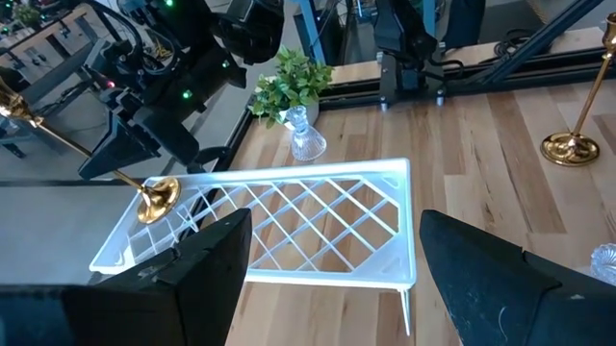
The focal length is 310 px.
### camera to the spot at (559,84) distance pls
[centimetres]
54.9 cm.

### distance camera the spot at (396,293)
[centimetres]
38.7 cm.

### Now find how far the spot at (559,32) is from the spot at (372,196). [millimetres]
395 mm.

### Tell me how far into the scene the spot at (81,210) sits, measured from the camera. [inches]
86.0 in.

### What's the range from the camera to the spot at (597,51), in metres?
0.551 m.

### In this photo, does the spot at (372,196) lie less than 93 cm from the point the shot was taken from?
Yes.

